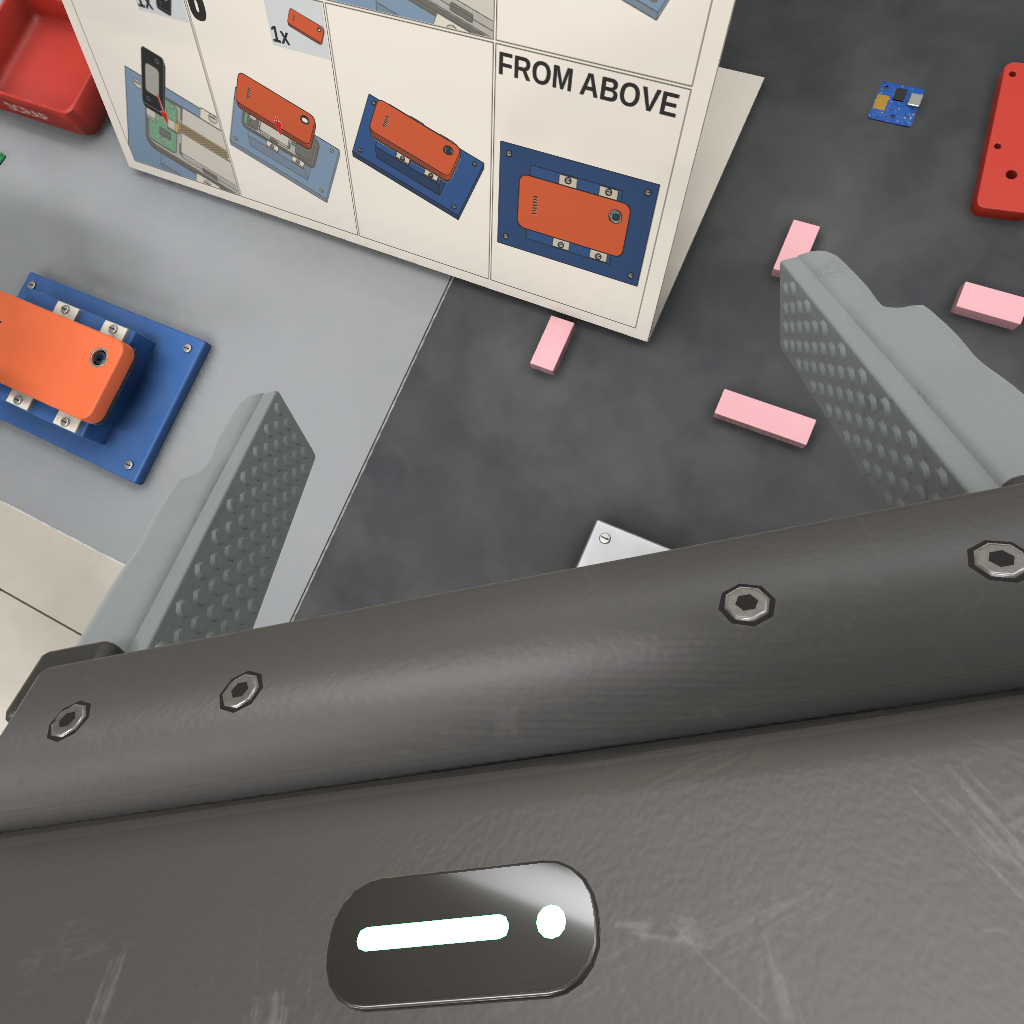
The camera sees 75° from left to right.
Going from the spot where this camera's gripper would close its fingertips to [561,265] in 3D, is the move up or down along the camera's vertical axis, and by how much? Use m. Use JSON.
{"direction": "up", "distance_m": 0.115}

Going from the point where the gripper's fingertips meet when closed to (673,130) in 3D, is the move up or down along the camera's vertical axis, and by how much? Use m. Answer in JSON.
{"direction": "up", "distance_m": 0.149}

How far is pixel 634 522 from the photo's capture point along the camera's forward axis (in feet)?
1.295

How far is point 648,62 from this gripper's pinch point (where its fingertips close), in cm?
23.6

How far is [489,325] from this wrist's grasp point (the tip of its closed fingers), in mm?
300

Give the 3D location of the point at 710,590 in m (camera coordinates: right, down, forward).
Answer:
(0.018, 0.007, 0.061)

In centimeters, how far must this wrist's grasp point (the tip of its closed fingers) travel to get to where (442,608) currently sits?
9.1

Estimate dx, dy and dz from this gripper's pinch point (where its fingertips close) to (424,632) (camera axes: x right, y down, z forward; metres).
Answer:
(-0.011, 0.045, -0.082)

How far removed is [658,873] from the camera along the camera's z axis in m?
0.044

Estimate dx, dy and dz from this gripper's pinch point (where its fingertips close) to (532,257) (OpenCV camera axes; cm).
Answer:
(1.0, -12.2, 25.2)

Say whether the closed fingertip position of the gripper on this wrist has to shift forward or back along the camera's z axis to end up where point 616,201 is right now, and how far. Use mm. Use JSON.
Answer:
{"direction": "forward", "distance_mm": 204}

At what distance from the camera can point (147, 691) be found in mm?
72

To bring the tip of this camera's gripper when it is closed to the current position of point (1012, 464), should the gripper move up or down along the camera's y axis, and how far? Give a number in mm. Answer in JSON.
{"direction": "down", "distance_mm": 27}

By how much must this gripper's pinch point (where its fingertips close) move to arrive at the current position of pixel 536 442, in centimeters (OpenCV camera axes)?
(1.3, -1.1, 26.5)

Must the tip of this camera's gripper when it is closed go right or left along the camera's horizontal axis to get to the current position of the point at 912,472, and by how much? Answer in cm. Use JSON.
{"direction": "right", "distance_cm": 5.3}

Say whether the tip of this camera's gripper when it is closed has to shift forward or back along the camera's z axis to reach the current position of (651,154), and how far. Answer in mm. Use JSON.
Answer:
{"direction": "forward", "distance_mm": 179}

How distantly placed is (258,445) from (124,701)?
7.7 cm

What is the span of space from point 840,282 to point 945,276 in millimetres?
344

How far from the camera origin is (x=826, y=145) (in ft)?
1.357

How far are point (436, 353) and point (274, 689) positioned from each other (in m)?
0.392
